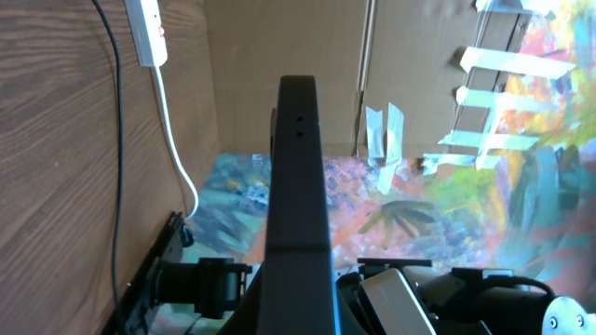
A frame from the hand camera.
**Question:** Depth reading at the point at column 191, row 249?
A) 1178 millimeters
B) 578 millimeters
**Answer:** A

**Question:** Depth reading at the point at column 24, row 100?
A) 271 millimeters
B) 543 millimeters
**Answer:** A

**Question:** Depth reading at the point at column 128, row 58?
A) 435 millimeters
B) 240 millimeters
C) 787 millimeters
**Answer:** A

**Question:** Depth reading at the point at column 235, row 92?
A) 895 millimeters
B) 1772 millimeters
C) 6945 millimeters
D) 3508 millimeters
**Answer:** A

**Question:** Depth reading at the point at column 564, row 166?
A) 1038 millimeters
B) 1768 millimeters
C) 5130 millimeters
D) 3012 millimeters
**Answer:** A

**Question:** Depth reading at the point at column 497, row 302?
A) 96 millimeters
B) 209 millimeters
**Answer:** B

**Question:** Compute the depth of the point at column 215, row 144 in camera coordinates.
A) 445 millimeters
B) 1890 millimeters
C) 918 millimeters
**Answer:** C

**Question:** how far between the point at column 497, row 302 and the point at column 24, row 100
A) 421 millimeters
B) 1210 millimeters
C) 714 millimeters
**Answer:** A

